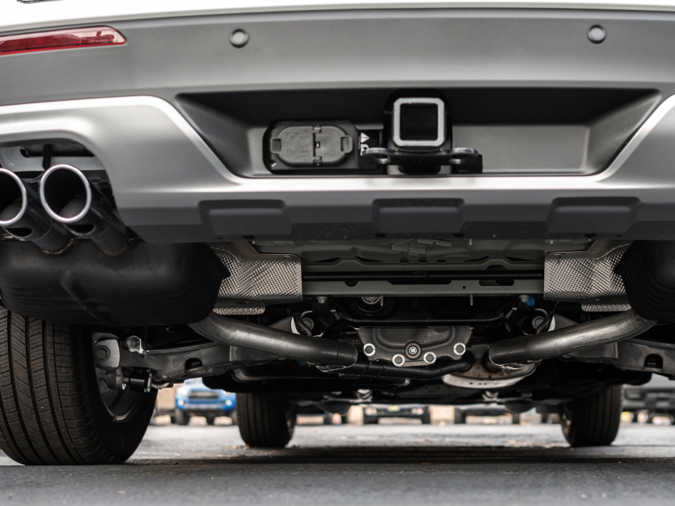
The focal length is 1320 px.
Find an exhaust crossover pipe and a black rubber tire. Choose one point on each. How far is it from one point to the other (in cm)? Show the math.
Exhaust crossover pipe: pixel (567, 340), depth: about 283.9 cm
Black rubber tire: pixel (51, 393), depth: about 280.2 cm
Gap across the image: about 110.8 cm
Depth gap = 283.9 - 280.2 = 3.7 cm
Straight-line distance = sqrt(gap across the image^2 + depth gap^2) = sqrt(110.8^2 + 3.7^2) = 110.9 cm
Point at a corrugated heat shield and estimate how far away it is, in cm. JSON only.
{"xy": [255, 279], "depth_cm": 270.2}
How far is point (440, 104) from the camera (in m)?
2.248
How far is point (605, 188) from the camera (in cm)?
226.2
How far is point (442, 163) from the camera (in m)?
2.261
